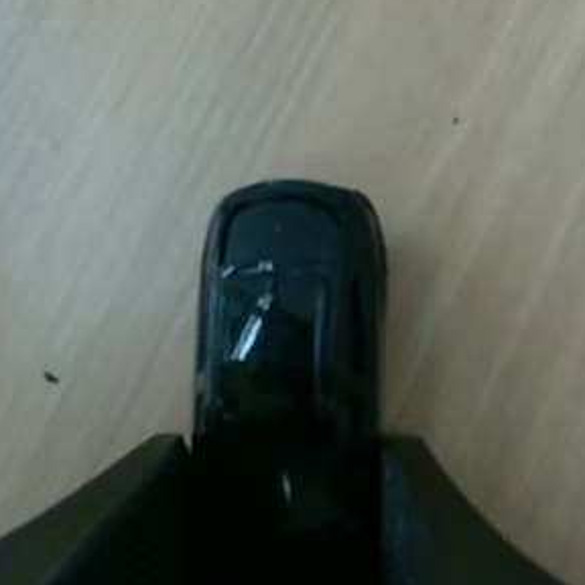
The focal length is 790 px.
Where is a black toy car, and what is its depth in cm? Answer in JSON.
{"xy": [295, 258], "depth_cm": 11.0}
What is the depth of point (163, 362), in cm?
13.3
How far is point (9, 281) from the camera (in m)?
0.139
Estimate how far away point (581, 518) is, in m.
0.122
